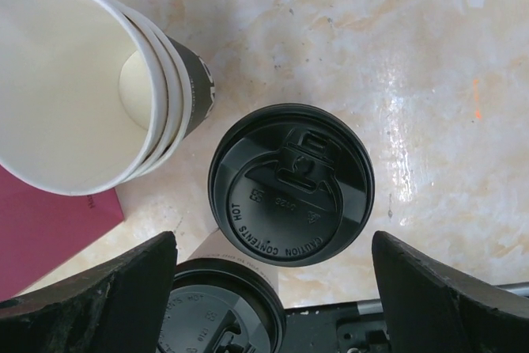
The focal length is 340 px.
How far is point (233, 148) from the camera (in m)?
0.17
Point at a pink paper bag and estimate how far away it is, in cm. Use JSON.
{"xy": [20, 227], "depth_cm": 21.2}
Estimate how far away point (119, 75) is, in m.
0.24
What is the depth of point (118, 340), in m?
0.09
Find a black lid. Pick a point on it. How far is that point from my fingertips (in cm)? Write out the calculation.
Where the fingertips would meet: at (274, 237), depth ≈ 14.9 cm
Black lid: at (291, 175), depth ≈ 17.4 cm
Forward = object depth - fingertip depth = 17.4 - 14.9 = 2.5 cm
Right of the fingertips ≈ 0.8 cm
Down from the fingertips ≈ -2.8 cm
Distance = √(forward² + right² + down²) = √(2.5² + 0.8² + (-2.8)²) = 3.8 cm
